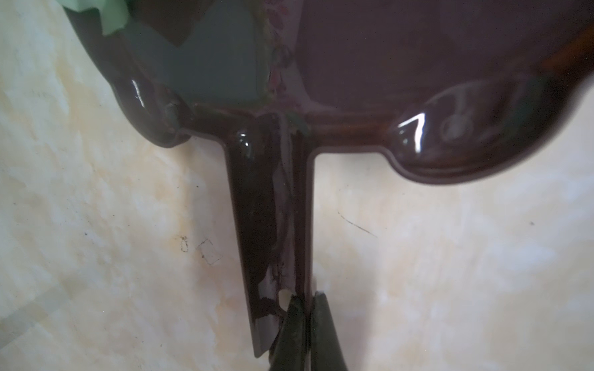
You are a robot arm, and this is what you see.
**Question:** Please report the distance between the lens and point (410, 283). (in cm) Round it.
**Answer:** 9

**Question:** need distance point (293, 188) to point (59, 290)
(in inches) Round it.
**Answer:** 9

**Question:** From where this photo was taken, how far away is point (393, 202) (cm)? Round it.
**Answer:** 8

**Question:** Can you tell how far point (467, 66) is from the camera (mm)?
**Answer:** 58

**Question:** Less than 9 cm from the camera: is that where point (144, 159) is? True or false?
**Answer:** false

